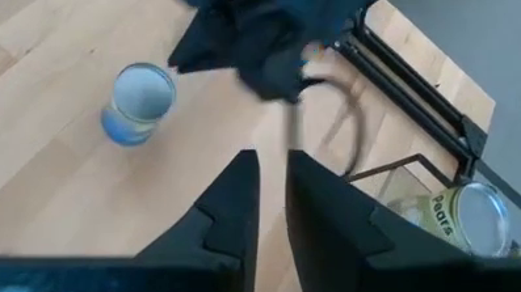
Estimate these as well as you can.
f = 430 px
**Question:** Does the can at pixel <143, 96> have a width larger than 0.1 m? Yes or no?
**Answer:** No.

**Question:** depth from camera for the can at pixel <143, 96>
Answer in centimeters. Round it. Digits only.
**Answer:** 46

